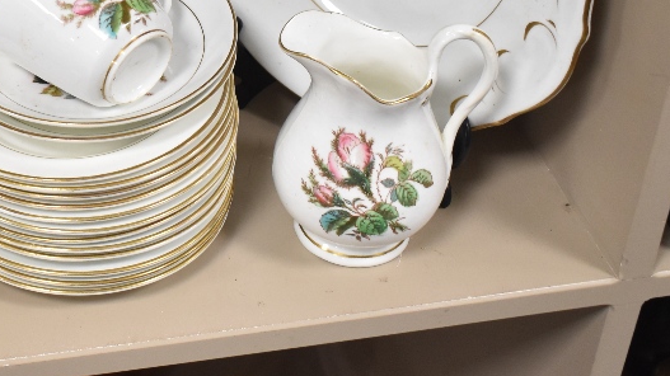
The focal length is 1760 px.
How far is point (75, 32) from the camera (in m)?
0.868
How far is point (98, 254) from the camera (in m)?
0.890
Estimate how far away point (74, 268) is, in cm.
89.6
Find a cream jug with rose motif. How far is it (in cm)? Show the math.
Position in the image: (368, 135)
Opposite edges: (342, 264), (385, 31)
Apparent size = √((385 - 342)² + (264 - 31)²) = 237 px
True size ≈ 12.1 cm
Distance from the camera = focal length × true size / apparent size = 1760 × 12.1 / 237 = 89.9 cm
